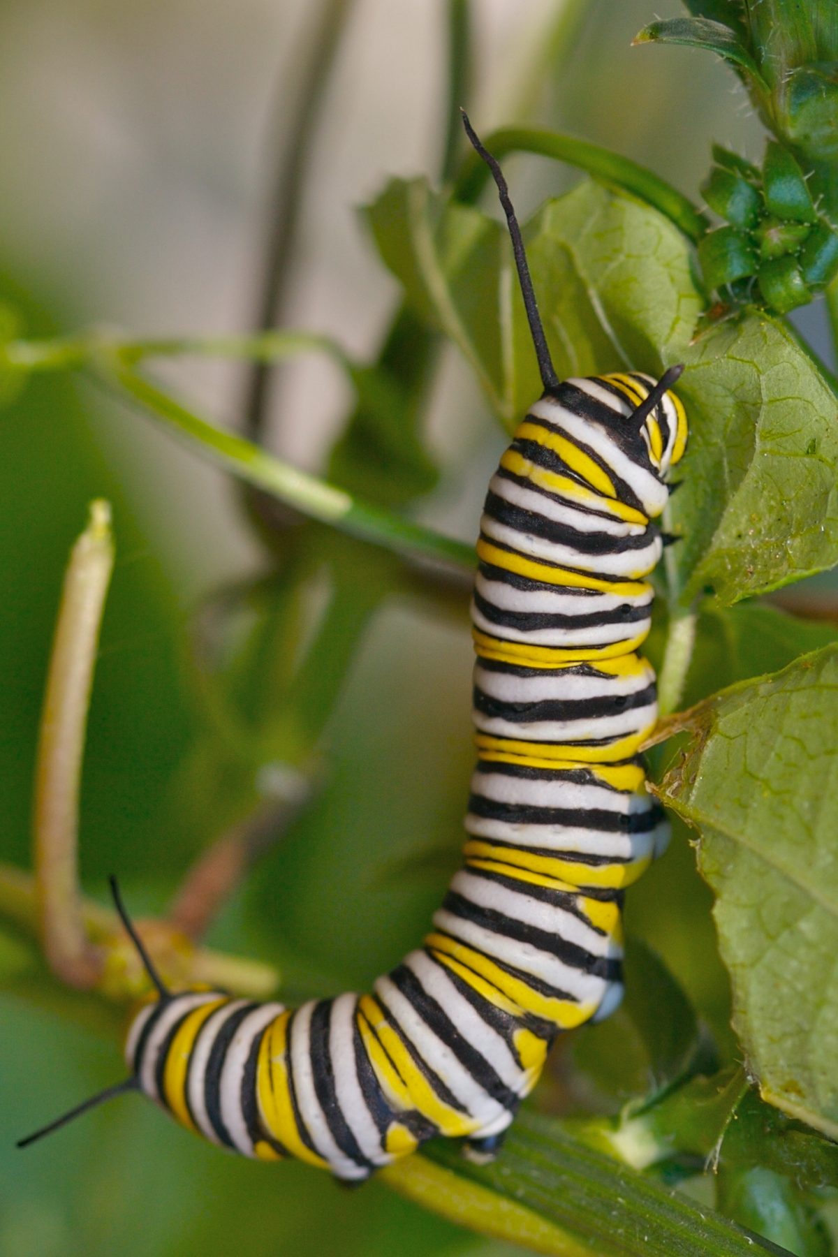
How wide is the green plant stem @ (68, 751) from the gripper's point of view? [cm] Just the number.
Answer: 0.2
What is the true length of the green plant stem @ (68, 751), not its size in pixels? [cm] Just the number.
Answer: 2.1
